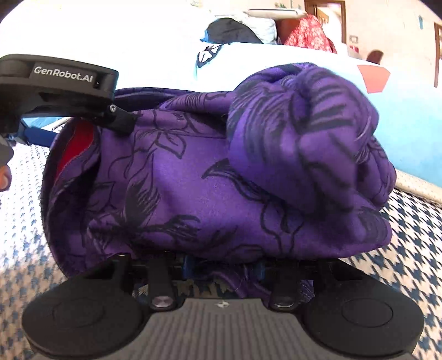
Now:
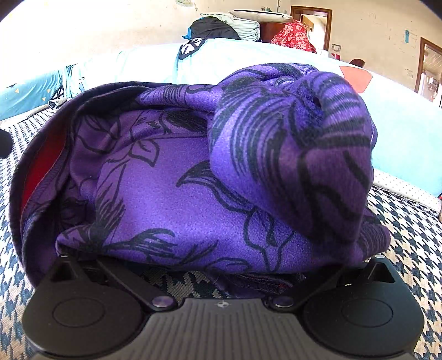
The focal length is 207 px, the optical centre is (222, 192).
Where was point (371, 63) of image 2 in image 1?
[389, 53]
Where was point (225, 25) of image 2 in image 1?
[241, 25]
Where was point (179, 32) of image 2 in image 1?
[196, 35]
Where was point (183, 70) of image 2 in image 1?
[202, 77]
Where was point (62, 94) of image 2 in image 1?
hidden
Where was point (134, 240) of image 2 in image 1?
moved
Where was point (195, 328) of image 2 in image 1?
on the gripper
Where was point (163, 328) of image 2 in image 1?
on the gripper
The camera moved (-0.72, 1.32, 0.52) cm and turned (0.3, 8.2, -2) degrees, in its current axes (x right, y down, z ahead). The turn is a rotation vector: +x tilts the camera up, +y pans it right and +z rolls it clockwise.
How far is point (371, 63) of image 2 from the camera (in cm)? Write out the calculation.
Match in image 1: (389, 53)
Lens distortion: too large to triangulate
Depth ≈ 223.6 cm
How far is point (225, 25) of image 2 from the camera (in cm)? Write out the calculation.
Match in image 1: (241, 25)
Lens distortion: too large to triangulate
Depth ≈ 108.8 cm
